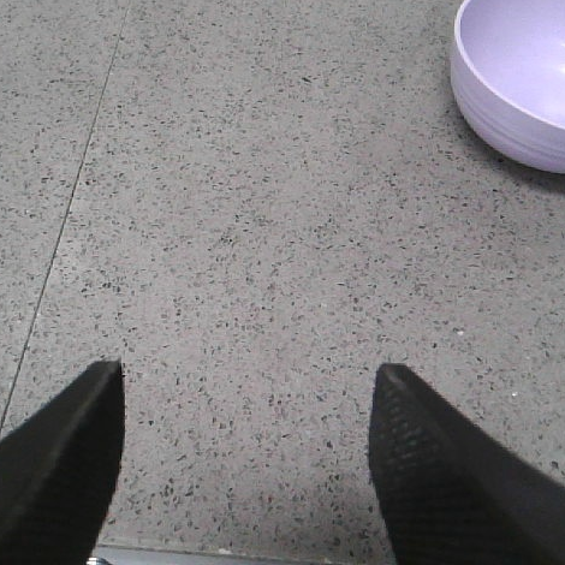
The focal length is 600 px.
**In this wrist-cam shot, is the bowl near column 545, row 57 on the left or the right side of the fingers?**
Right.

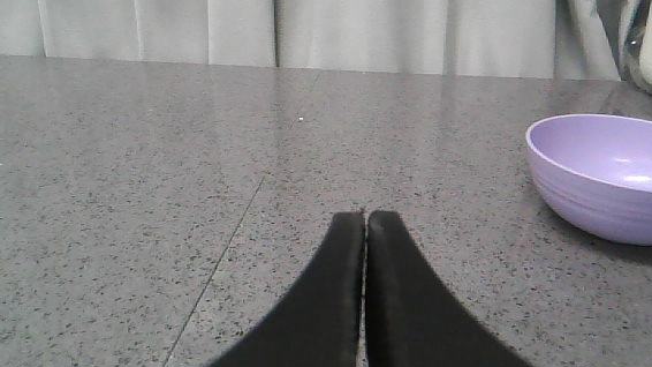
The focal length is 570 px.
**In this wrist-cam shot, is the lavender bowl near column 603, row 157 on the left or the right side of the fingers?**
Right.

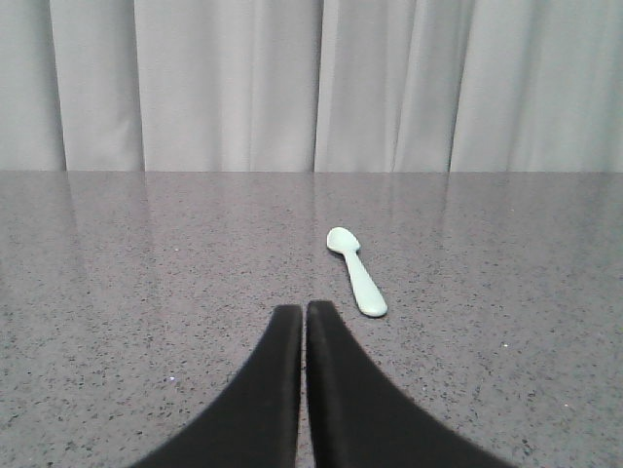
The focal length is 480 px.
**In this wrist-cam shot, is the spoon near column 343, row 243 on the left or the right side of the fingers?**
Right.

